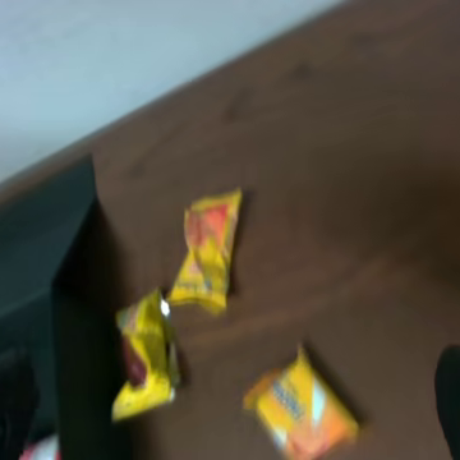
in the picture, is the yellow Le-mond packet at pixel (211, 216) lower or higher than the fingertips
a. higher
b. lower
a.
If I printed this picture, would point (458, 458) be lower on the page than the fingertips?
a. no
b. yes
b.
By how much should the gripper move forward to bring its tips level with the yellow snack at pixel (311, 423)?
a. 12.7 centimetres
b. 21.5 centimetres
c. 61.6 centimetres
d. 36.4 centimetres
a.
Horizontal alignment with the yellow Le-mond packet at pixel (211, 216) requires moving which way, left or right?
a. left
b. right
a.
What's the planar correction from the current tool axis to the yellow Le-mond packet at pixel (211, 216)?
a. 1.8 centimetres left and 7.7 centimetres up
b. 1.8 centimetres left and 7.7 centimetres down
b.
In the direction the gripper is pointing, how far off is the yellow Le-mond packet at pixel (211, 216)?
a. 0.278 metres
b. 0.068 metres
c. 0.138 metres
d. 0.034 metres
a.
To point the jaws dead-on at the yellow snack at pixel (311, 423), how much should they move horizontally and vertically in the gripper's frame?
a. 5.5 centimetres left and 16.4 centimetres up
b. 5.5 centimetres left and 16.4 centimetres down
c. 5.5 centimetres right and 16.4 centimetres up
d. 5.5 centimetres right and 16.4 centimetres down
d.
